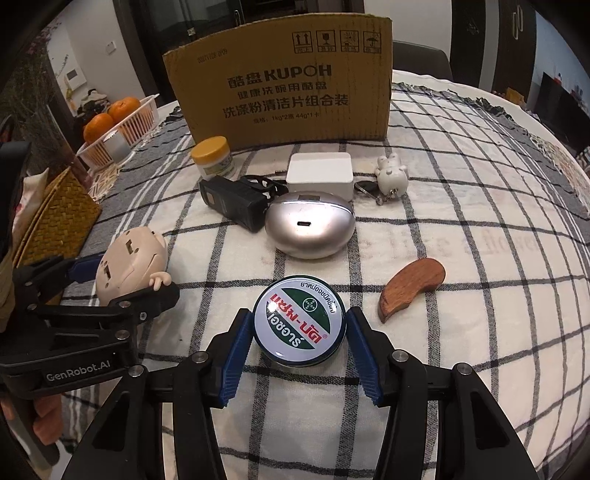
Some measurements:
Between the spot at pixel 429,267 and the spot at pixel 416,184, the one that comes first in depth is the spot at pixel 429,267.
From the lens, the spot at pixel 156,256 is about 12.5 centimeters away.
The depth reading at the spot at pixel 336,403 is 10.6 centimeters.
